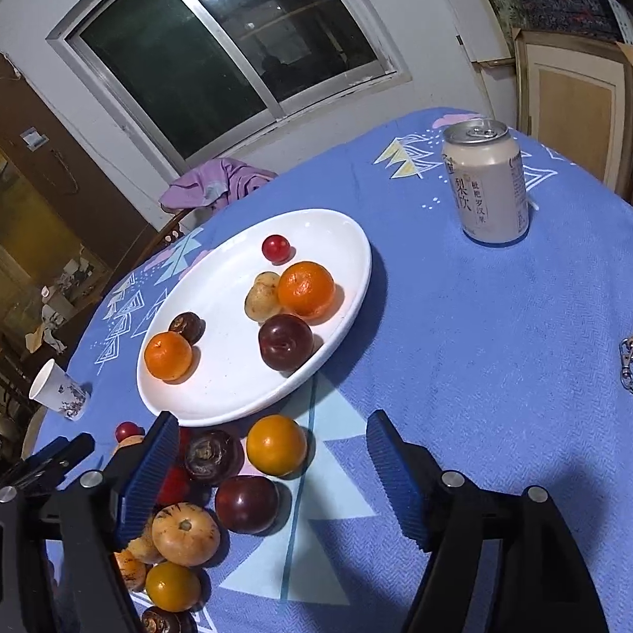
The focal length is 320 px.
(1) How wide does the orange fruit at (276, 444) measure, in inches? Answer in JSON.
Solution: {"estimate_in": 1.5}
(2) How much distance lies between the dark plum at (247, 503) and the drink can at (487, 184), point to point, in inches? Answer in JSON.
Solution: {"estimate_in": 10.2}
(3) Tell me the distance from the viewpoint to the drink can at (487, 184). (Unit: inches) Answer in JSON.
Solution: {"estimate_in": 6.7}
